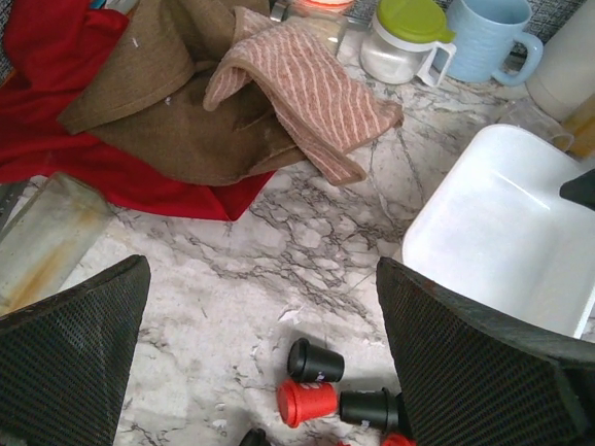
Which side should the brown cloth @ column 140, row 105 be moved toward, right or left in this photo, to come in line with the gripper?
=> right
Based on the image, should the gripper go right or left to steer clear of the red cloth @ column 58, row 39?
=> right
